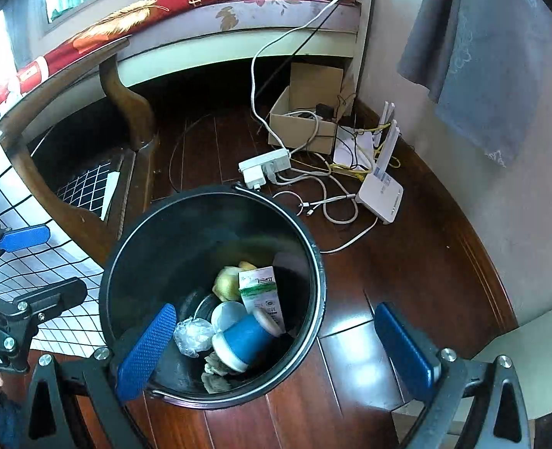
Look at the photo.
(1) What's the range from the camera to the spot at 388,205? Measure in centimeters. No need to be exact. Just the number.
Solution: 54
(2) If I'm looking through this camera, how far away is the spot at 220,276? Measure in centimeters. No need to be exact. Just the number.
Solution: 39
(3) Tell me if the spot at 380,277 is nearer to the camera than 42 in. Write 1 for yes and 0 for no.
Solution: 1
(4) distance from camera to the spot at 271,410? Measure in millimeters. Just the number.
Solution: 319
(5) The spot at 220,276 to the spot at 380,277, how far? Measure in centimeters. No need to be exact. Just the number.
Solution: 33
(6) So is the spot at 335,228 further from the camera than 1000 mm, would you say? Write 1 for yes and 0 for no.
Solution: 0
